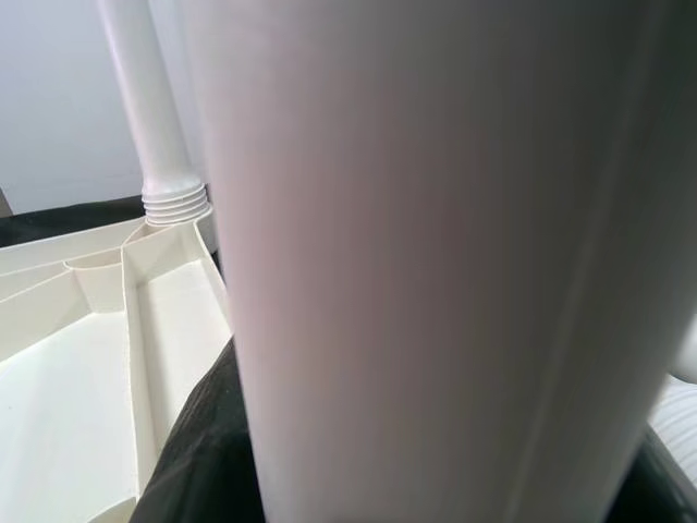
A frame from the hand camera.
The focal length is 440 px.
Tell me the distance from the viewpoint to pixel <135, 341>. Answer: 232 mm
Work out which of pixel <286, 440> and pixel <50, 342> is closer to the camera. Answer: pixel <286, 440>
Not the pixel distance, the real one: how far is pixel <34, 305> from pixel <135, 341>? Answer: 86 mm
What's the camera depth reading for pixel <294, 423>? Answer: 63 mm
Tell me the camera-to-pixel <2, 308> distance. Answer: 261 mm
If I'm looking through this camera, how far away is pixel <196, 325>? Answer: 247 mm
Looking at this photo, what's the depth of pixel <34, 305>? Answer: 266 mm
